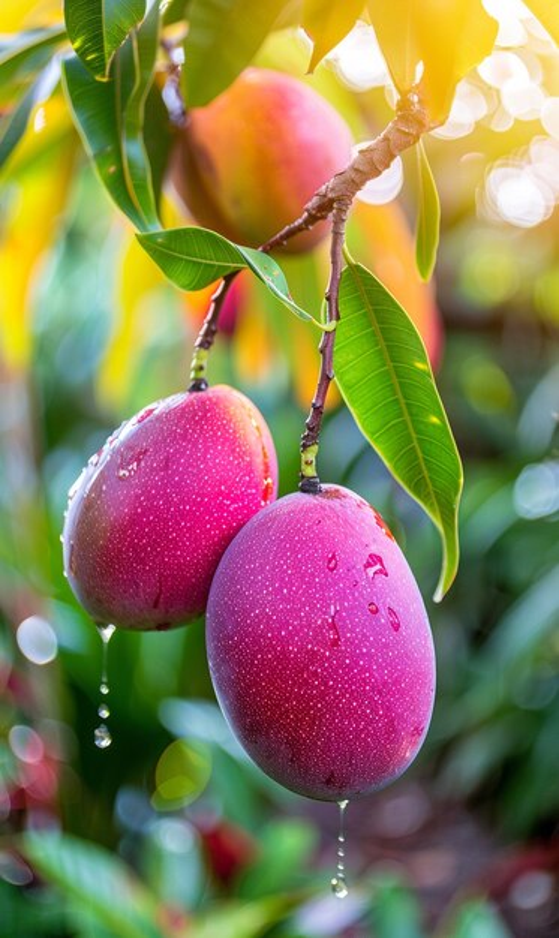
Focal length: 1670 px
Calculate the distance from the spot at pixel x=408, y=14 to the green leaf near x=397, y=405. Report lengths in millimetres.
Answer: 137 mm
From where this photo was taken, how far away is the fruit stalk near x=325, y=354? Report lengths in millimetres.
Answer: 561 mm
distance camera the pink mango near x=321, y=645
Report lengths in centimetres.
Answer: 56 cm
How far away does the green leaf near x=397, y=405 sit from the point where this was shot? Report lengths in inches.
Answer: 24 in
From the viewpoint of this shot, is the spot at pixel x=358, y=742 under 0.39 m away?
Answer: Nope
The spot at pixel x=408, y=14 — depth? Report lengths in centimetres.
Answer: 56 cm
